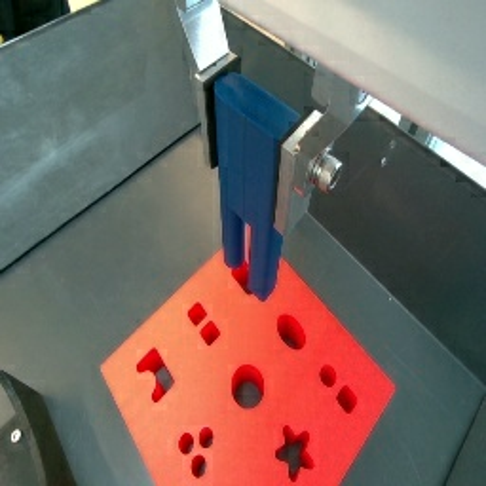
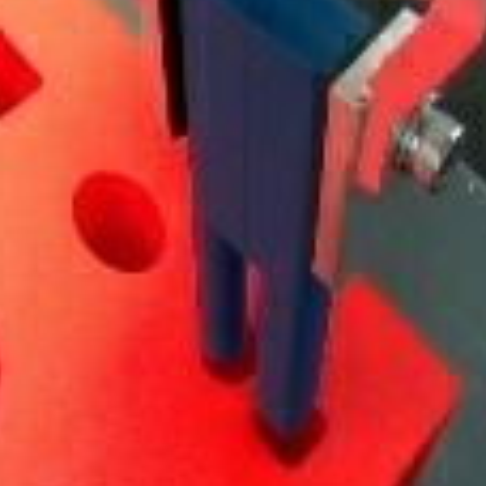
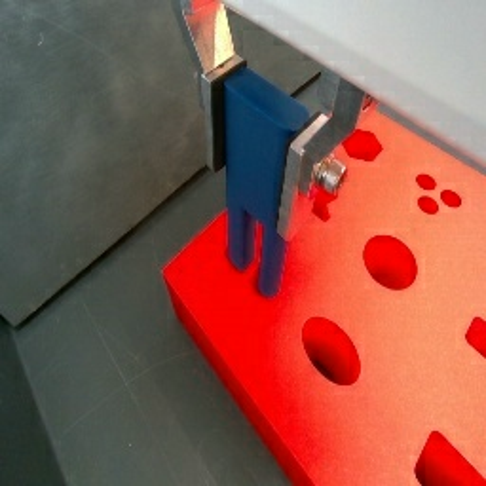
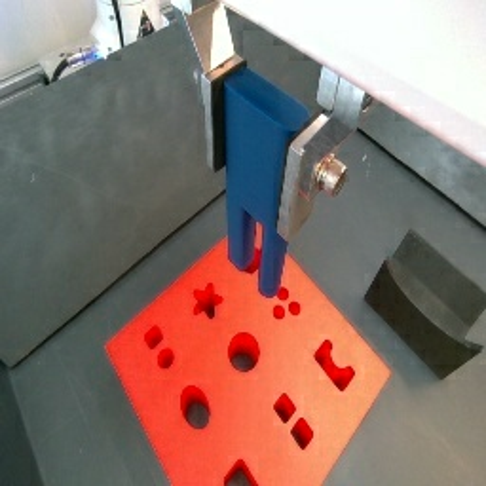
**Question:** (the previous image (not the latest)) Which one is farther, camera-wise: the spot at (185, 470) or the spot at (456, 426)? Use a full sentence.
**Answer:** Checking the spot at (185, 470) against the spot at (456, 426), the farther from the camera turns out to be the spot at (185, 470).

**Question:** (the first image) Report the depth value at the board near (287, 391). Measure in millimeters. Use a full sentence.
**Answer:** In camera coordinates, the board near (287, 391) has a depth of 311mm.

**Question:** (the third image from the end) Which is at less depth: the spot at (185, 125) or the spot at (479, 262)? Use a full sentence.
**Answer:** The nearer to the camera, of the spot at (185, 125) and the spot at (479, 262), is the spot at (185, 125).

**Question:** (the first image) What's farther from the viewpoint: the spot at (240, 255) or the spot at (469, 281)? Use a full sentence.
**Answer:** Of the spot at (240, 255) and the spot at (469, 281), the one with the larger depth is the spot at (469, 281).

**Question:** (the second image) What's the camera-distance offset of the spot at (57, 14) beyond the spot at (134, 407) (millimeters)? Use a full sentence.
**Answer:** Measured from the camera, the spot at (57, 14) sits behind the spot at (134, 407) by 79mm.

